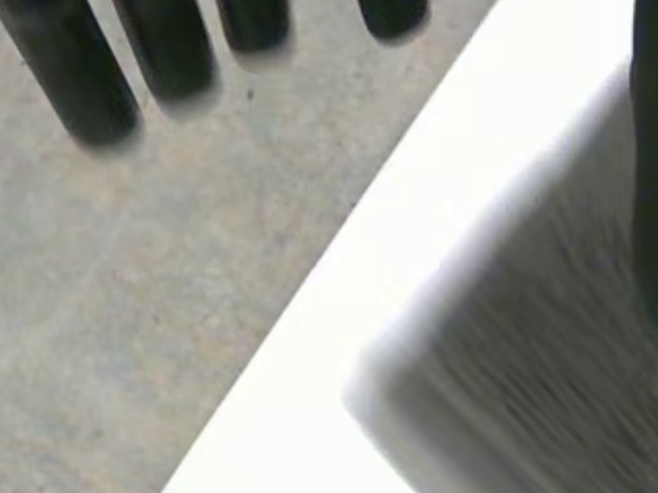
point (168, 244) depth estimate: 53 centimeters
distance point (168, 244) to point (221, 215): 4 centimeters
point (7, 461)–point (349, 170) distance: 29 centimeters
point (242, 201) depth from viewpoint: 54 centimeters
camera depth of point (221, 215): 53 centimeters
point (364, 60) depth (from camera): 54 centimeters
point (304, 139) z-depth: 54 centimeters
